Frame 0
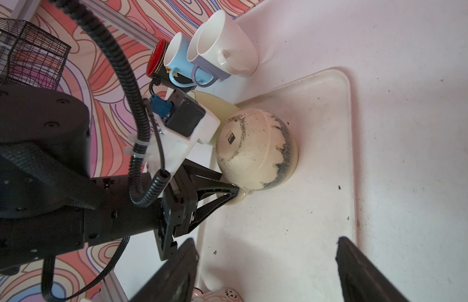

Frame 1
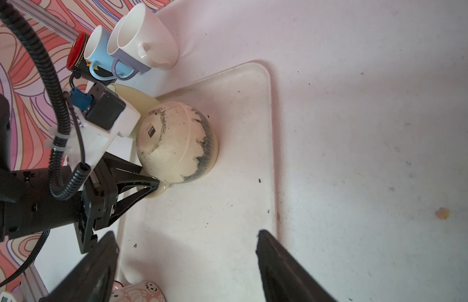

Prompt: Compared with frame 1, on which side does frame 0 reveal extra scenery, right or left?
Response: left

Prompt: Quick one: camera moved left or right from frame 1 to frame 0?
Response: left

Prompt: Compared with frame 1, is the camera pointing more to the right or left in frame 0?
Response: left

